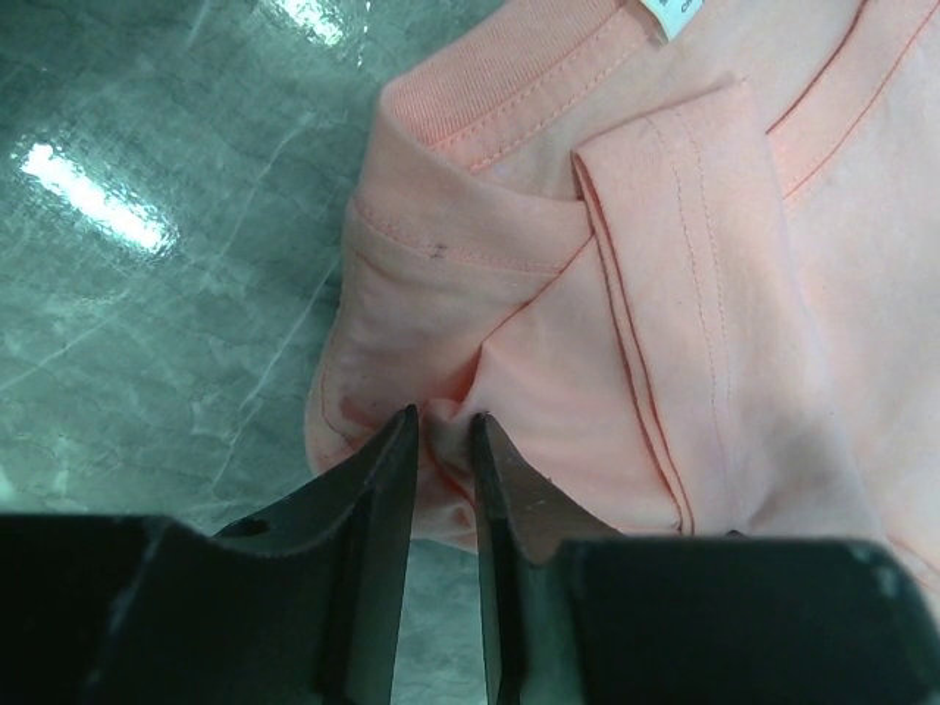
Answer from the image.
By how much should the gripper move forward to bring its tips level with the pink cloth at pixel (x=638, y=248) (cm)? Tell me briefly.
Looks like 3.6 cm.
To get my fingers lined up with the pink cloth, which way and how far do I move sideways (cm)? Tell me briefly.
5.0 cm to the right or so.
